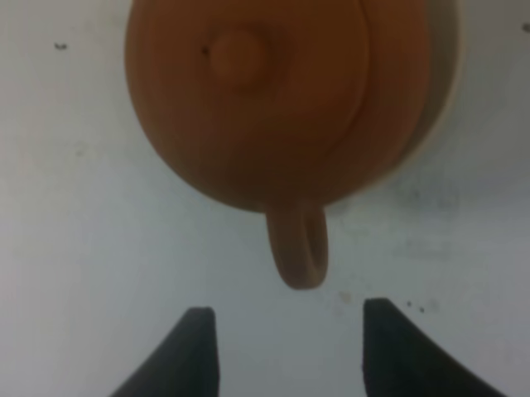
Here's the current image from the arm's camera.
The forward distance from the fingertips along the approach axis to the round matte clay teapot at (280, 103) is 1.0 inches.
